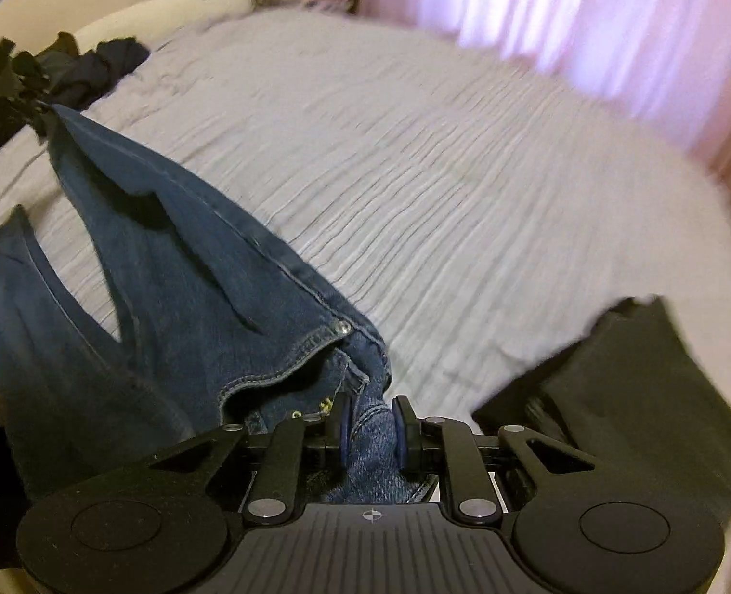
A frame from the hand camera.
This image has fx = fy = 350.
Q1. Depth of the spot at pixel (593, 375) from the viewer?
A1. 0.261 metres

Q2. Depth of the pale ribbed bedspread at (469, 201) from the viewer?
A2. 0.468 metres

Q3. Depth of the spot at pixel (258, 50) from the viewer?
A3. 0.790 metres

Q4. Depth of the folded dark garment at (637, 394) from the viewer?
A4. 0.248 metres

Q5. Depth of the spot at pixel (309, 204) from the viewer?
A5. 0.450 metres

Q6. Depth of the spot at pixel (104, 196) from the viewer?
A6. 0.429 metres

